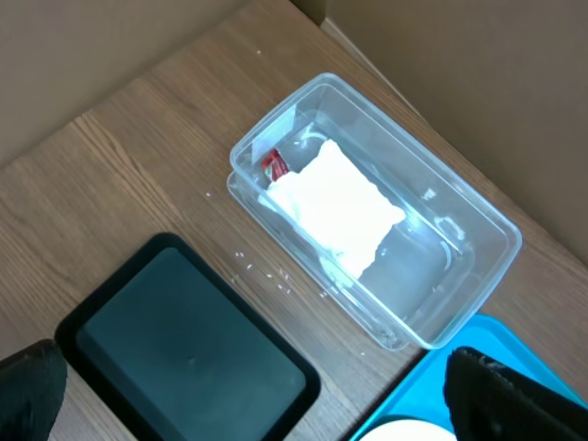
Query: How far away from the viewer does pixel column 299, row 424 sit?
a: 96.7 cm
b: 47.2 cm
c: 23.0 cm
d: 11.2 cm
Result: b
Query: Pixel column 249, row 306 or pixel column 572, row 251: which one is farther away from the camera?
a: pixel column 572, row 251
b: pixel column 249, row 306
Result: a
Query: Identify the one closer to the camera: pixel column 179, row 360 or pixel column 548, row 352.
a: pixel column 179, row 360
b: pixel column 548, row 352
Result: a
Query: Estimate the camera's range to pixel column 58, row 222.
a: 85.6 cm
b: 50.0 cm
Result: b
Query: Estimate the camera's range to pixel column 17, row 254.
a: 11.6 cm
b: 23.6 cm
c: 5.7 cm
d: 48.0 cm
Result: d
